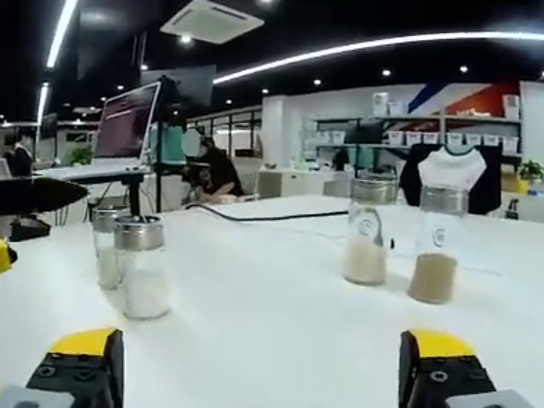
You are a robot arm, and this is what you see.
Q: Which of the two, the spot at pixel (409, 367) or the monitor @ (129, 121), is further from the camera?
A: monitor @ (129, 121)
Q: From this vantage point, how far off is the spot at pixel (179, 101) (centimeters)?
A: 191.0
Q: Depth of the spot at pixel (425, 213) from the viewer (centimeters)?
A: 27.8
